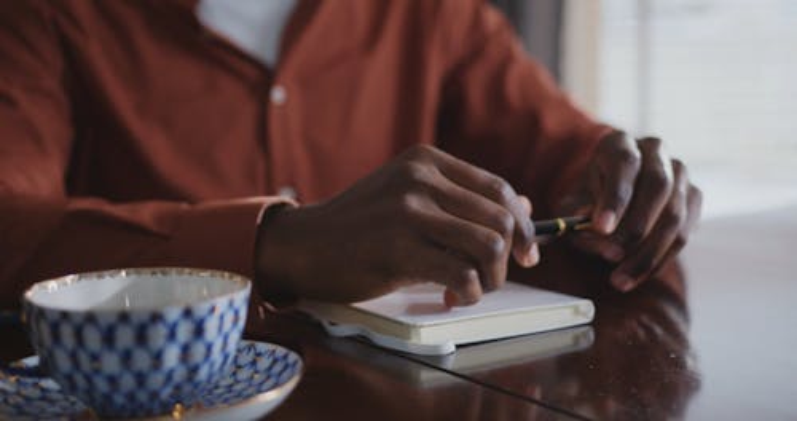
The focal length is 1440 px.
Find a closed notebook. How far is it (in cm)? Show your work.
Location: (450, 324)
Edges: (300, 308), (593, 311)
Size in the image = sqrt((593 - 300)^2 + (311 - 308)^2) = 293 px
Actual size ≈ 15.3 cm
Distance = focal length * actual size / size in the image = 1440 * 15.3 / 293 = 75.2 cm
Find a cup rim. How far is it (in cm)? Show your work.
Location: (136, 271)
Edges: (23, 294), (251, 281)
Size in the image = sqrt((251 - 23)^2 + (294 - 281)^2) = 228 px
Actual size ≈ 9.9 cm
Distance = focal length * actual size / size in the image = 1440 * 9.9 / 228 = 62.5 cm
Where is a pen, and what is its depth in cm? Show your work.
Location: (560, 225)
Edges: (534, 228), (588, 222)
Size in the image = sqrt((588 - 534)^2 + (228 - 222)^2) = 54 px
Actual size ≈ 3.1 cm
Distance = focal length * actual size / size in the image = 1440 * 3.1 / 54 = 82.7 cm
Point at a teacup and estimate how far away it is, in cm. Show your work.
Location: (137, 335)
Edges: (32, 342), (243, 327)
Size in the image = sqrt((243 - 32)^2 + (342 - 327)^2) = 212 px
Actual size ≈ 8.6 cm
Distance = focal length * actual size / size in the image = 1440 * 8.6 / 212 = 58.4 cm
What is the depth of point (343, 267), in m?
0.755
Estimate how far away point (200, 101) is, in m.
1.146
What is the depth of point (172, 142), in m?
1.146
